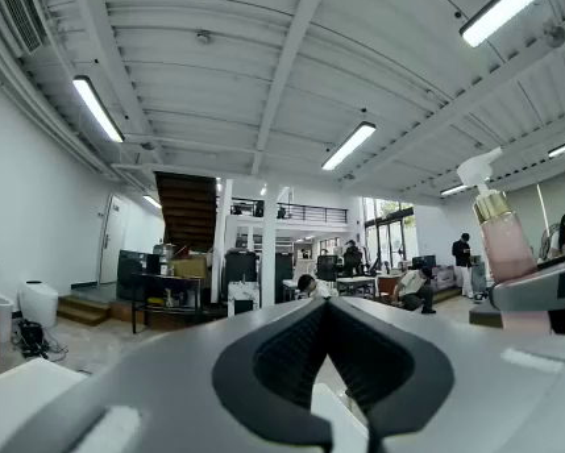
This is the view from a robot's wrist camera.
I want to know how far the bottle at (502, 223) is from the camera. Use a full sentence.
Along the camera's viewing axis, the bottle at (502, 223) is 11 cm out.
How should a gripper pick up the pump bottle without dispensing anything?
Grip it gently around the body, keep it upright and avoid pressing down on the pump head.
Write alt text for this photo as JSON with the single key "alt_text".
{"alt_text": "Wide-angle view from a gripper in a large white room with people, equipment, a staircase and a pink pump bottle at the right."}
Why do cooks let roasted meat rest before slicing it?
So it keeps more of its juices
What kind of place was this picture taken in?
It was taken in a large indoor workspace with a high white ceiling, strip lights and an upper level with a railing.
